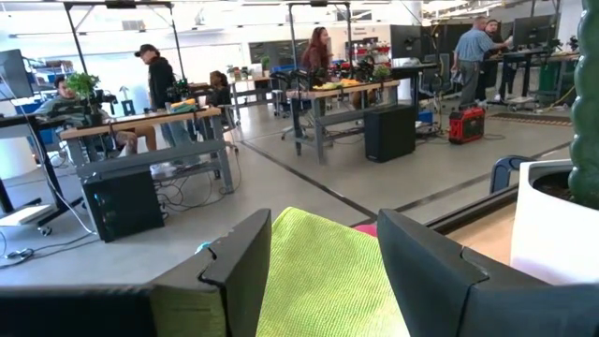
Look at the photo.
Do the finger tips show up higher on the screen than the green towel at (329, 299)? yes
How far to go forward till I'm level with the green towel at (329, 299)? 81 millimetres
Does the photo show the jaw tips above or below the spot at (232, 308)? above
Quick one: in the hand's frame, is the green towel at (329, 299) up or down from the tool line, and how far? down: 109 millimetres
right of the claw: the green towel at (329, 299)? yes
